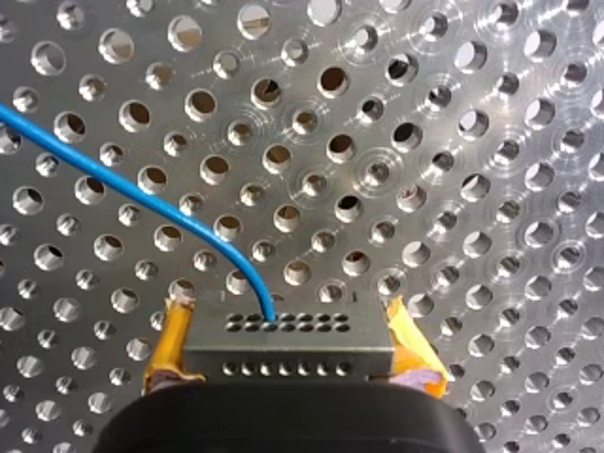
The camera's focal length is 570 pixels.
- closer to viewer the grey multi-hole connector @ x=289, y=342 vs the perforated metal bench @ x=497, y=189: The grey multi-hole connector.
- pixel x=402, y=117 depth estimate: 6.9 in.
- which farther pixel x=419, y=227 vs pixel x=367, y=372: Pixel x=419, y=227.
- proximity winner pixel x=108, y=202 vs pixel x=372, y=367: Pixel x=372, y=367.
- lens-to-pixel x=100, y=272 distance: 7.4 in.
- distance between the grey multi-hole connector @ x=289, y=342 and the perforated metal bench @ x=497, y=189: 4.2 in.
